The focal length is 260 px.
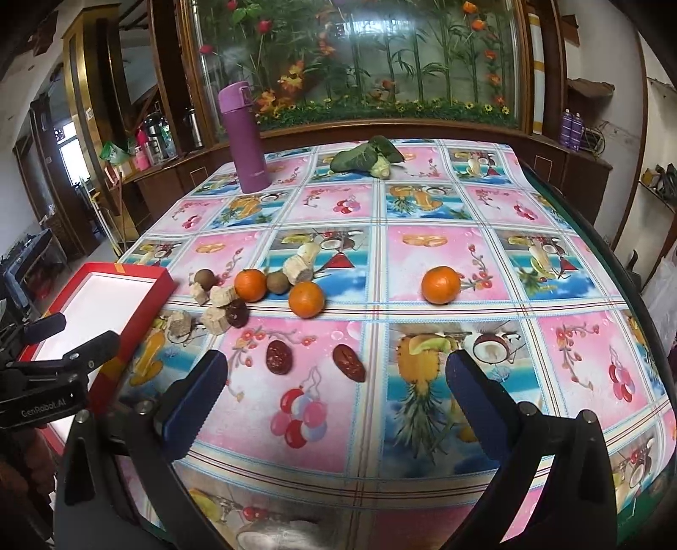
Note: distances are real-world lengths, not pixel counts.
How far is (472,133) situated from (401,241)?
1.167 meters

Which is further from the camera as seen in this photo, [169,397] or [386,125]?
[386,125]

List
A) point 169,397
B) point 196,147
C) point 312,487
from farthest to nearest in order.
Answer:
point 196,147, point 312,487, point 169,397

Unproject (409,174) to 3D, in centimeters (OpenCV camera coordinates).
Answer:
(14.5, -20.5, 46.5)

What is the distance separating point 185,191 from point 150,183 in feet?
1.008

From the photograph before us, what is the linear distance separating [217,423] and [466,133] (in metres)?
1.416

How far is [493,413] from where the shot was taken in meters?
0.062

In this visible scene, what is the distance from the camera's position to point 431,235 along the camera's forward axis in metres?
0.301

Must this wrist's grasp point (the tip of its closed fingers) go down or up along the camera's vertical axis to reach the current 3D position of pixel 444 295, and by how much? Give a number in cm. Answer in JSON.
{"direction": "up", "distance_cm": 2.2}

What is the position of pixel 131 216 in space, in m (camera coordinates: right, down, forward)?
(-1.686, -0.520, 1.626)

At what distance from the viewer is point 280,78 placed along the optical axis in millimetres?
1038

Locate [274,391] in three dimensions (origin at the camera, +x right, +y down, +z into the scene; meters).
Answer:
(-0.046, 0.085, 0.180)

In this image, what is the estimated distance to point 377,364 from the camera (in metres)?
0.188

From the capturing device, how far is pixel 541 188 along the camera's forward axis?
0.388 m

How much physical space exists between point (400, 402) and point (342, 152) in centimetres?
45.9

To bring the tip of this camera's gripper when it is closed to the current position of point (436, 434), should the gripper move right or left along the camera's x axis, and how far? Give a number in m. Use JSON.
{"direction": "right", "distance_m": 0.065}

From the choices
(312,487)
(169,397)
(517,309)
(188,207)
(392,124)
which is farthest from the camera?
(392,124)

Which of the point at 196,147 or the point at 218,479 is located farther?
the point at 196,147

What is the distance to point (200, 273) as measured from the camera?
0.270m

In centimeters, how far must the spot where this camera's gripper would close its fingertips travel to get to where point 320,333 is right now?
9.0

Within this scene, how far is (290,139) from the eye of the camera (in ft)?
3.996

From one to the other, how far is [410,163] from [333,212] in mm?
245

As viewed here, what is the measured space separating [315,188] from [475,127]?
1.085 metres

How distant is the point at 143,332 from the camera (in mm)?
230

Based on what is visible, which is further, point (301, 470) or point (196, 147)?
point (196, 147)

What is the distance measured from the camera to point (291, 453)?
0.466 ft

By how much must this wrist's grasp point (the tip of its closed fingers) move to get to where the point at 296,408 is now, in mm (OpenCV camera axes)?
(-29, 55, 39)
